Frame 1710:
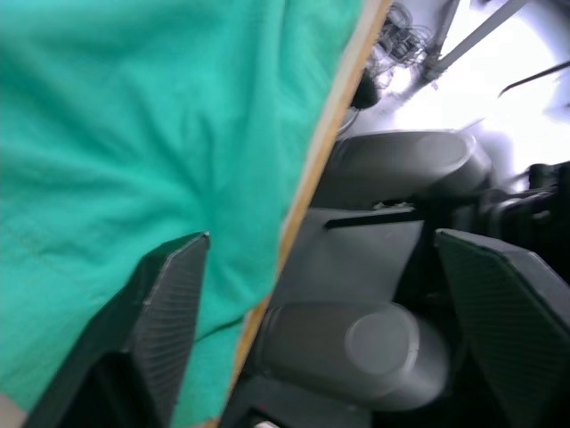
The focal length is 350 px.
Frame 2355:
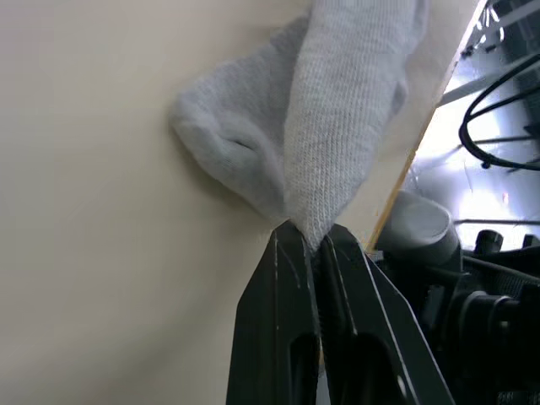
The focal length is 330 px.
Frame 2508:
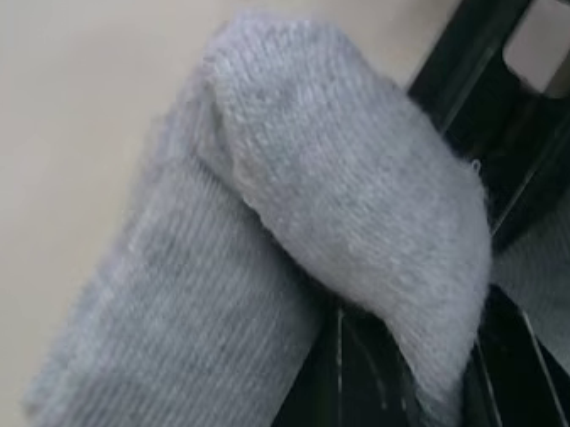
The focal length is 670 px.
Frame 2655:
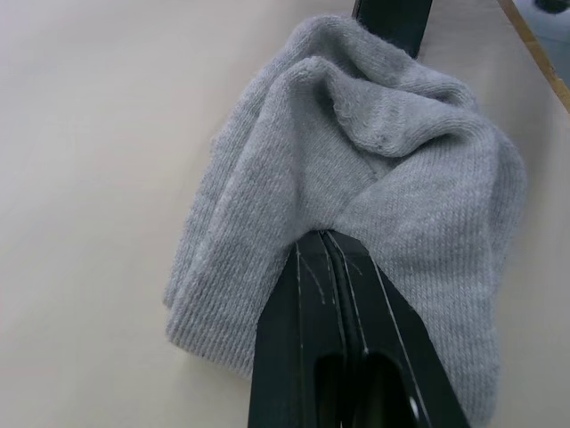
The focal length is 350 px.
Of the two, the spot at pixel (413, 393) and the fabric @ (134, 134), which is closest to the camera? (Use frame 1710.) The fabric @ (134, 134).
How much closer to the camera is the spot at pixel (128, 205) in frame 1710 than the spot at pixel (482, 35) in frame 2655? 35 millimetres.
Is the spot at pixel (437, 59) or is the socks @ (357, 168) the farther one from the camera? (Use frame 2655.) The spot at pixel (437, 59).
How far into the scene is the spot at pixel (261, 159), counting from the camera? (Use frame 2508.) 74 millimetres.
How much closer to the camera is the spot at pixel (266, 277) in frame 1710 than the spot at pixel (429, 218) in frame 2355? 295 millimetres.
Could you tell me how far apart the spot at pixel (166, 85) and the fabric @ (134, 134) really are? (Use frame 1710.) 22 millimetres.
